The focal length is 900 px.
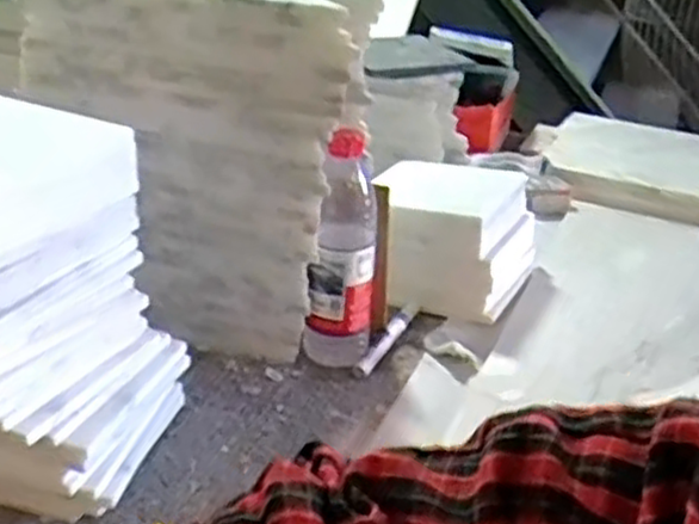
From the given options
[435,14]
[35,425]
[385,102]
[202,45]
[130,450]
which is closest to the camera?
[35,425]

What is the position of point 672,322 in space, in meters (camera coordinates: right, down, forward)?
(0.364, 0.069, 1.013)

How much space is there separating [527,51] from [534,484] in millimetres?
2040

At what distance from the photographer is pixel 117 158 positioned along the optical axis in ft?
2.182

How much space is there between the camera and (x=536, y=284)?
3.282ft

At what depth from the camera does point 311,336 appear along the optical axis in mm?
871

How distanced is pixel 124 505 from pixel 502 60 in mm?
998

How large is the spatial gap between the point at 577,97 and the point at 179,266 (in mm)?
1521

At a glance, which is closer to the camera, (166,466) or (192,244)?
(166,466)

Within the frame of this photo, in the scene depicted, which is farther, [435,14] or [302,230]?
[435,14]

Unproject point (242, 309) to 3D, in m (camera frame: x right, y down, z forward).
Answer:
(-0.102, 0.046, 0.855)

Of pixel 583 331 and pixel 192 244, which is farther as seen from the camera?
pixel 583 331

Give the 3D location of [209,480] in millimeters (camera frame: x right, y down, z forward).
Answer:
(-110, 171, 703)

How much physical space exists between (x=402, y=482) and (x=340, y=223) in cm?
52.8

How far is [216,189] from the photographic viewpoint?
812 millimetres

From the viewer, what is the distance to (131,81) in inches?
31.16

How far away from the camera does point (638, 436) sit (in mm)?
337

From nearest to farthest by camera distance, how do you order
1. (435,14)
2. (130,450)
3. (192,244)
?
(130,450) → (192,244) → (435,14)

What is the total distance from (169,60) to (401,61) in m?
0.411

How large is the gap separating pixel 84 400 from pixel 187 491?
108 millimetres

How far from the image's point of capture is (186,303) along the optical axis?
2.896 ft

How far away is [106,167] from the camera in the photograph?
668mm

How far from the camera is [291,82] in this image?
2.454 ft
